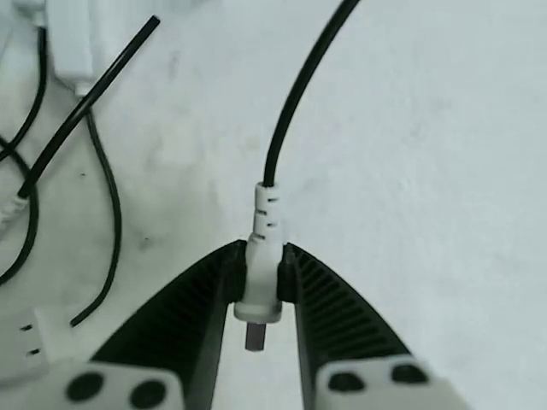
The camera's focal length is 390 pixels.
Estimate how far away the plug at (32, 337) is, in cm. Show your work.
Physical size ≈ 3.4 cm
Edge pixels: (28, 309), (38, 375)
Apparent size = √((38 − 28)² + (375 − 309)²) = 67 px
Distance = focal length × physical size ÷ apparent size = 390 × 3.4 ÷ 67 = 19.8 cm
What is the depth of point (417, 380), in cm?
7.4
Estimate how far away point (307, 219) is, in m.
0.207
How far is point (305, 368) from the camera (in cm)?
8.9
